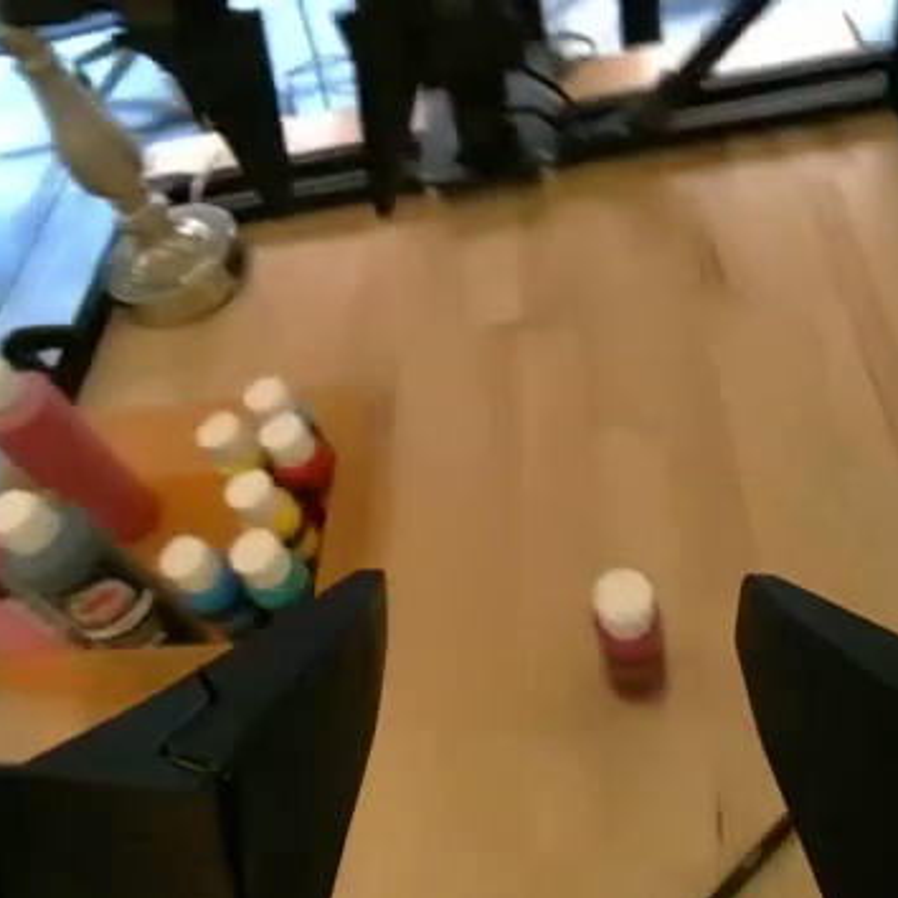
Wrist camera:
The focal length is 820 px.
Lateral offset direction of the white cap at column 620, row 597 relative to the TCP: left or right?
right

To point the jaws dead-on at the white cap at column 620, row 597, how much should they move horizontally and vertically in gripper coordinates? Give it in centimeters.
right 5; down 13

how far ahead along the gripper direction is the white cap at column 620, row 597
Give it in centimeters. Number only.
24

